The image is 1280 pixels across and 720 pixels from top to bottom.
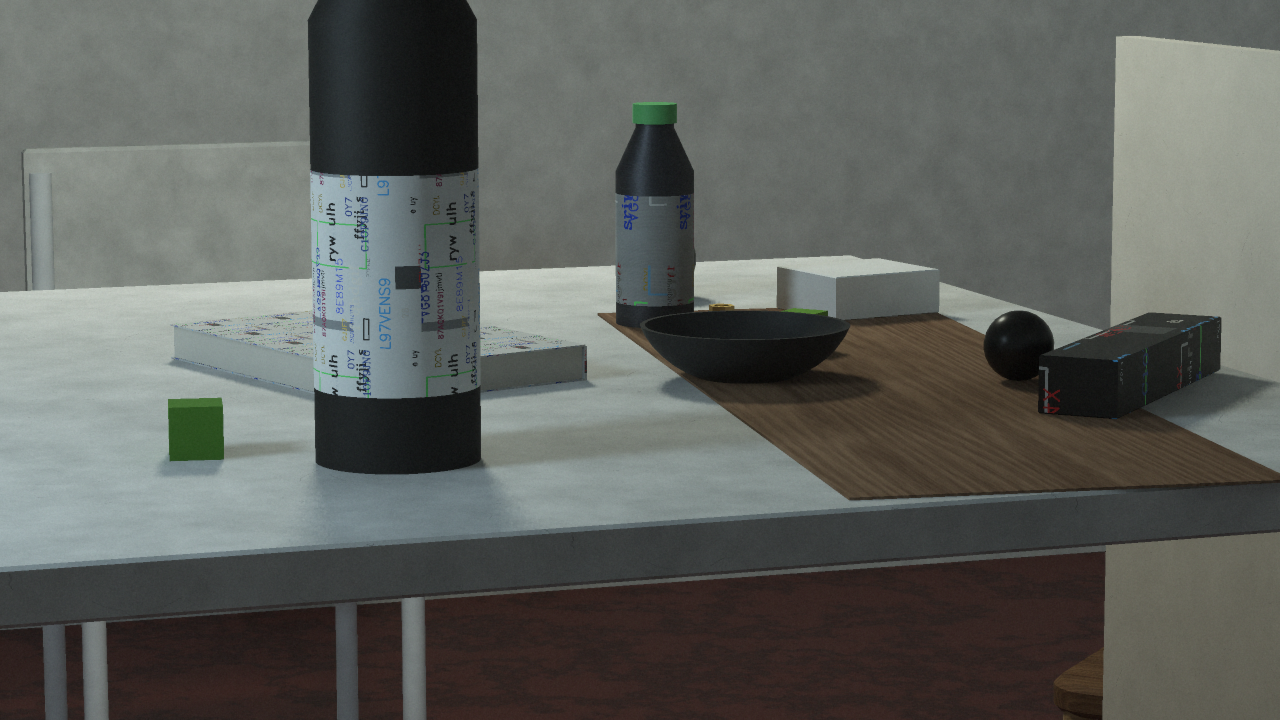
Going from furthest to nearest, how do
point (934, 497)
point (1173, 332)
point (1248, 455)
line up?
1. point (1173, 332)
2. point (1248, 455)
3. point (934, 497)

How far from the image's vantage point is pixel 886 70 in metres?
5.435

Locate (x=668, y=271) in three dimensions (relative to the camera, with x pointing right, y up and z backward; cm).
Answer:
(1.9, 6.0, -218.2)

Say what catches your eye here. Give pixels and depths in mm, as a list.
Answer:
- bottle [654, 220]: 2175 mm
- box [859, 288]: 2222 mm

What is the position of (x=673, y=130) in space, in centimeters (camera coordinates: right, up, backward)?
(2.3, 15.6, -218.7)

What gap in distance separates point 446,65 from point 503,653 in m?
3.367

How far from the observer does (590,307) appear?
90.59 inches

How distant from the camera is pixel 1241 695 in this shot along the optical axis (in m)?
2.520

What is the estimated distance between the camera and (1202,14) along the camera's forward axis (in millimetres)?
5597

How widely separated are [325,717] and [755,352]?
2770 mm

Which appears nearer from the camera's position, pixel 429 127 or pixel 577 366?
pixel 429 127

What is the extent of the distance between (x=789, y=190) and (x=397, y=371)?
3.782m

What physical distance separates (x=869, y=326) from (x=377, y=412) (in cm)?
60.4

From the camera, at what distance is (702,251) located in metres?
5.383

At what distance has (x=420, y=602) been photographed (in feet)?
12.606

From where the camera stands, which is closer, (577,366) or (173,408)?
(173,408)

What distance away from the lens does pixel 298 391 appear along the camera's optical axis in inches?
76.20

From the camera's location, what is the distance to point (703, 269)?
8.256 ft
